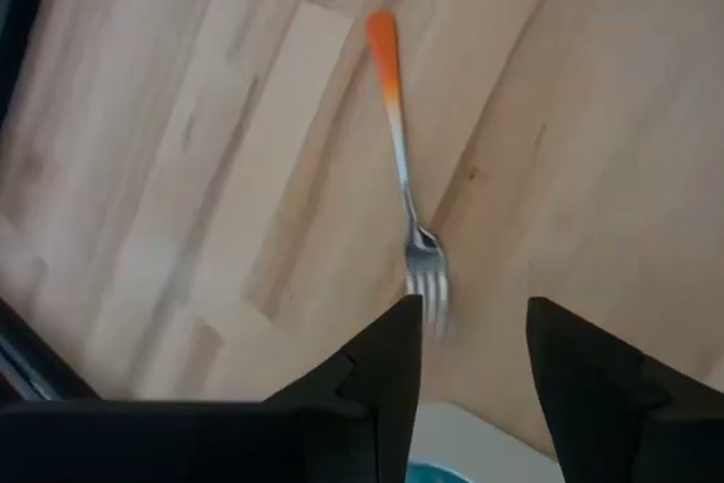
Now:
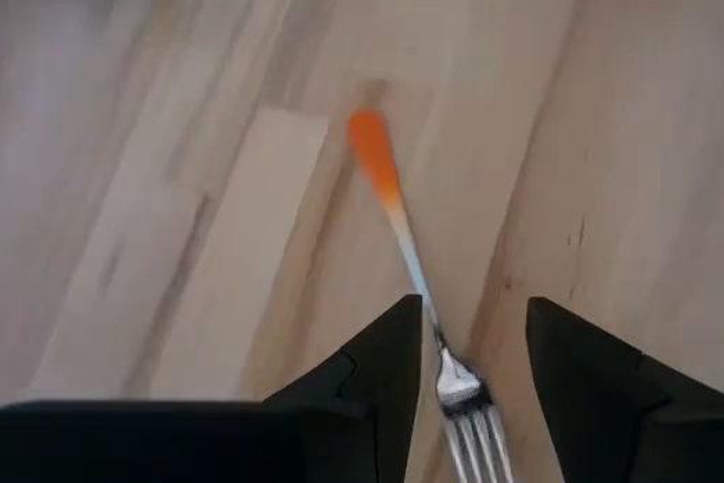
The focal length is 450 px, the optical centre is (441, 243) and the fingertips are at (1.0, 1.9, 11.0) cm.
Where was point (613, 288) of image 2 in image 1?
[561, 178]
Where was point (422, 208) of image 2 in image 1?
[414, 102]
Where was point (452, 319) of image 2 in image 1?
[423, 196]
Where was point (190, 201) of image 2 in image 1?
[245, 79]
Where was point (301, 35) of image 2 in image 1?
out of view
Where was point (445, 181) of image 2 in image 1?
[435, 81]
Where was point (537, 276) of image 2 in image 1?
[498, 168]
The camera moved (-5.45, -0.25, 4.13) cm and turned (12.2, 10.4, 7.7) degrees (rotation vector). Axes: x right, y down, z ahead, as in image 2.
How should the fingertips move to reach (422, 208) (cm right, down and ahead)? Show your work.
Same point in image 1: (414, 102)
Lens distortion: small
Without the rotation = (414, 102) rotated by (-12.2, -10.4, -7.7) degrees = (321, 210)
Parallax in x = 321 - 422 = -101 px
Pixels from centre = 321 - 441 = -120 px
Depth = (focal length * move right - pixels from centre * move ahead) / parallax = (450 * (-5.45) - (-120) * 4.13) / (-101) = (-2452.5 - (-495.6)) / (-101) = -1956.9 / (-101) = 19.4 cm
Right of the camera = (x - centre x) * depth / focal length = (422 - 441) * 19.4 / 450 = -0.8 cm
Down from the camera = (y - centre y) * depth / focal length = (208 - 243) * 19.4 / 450 = -1.5 cm
From the fingertips = (right, down, depth) - fingertips = (-0.8, -1.5, 19.4) - (1.0, 1.9, 11.0) = (-1.8, -3.4, 8.4) cm
Between the fingers? no
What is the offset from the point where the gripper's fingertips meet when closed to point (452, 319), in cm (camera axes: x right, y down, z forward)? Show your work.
Same point in image 1: (423, 196)
Lens distortion: small
Without the rotation = (423, 196) rotated by (-12.2, -10.4, -7.7) degrees = (340, 301)
Parallax in x = 340 - 452 = -112 px
Pixels from centre = 340 - 441 = -101 px
Depth = (focal length * move right - pixels from centre * move ahead) / parallax = (450 * (-5.45) - (-101) * 4.13) / (-112) = (-2452.5 - (-417.13)) / (-112) = -2035.37 / (-112) = 18.2 cm
Right of the camera = (x - centre x) * depth / focal length = (452 - 441) * 18.2 / 450 = 0.4 cm
Down from the camera = (y - centre y) * depth / focal length = (319 - 243) * 18.2 / 450 = 3.1 cm
From the fingertips = (right, down, depth) - fingertips = (0.4, 3.1, 18.2) - (1.0, 1.9, 11.0) = (-0.6, 1.2, 7.2) cm
Between the fingers? no
